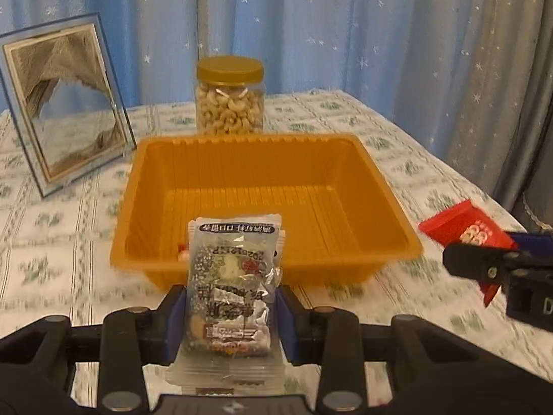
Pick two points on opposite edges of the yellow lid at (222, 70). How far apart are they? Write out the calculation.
Actual size ≈ 8.9 cm
Edges: (197, 70), (263, 70)
Size in the image = 263 − 197 = 66 px
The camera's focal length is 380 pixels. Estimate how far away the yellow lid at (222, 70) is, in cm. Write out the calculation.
Distance from the camera = focal length × actual size / size in the image = 380 × 8.9 / 66 = 51.2 cm
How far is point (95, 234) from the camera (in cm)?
41.1
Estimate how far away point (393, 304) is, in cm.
33.2
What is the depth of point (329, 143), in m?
0.459
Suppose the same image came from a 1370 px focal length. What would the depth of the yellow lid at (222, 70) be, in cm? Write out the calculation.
Distance from the camera = focal length × actual size / size in the image = 1370 × 8.9 / 66 = 184.7 cm
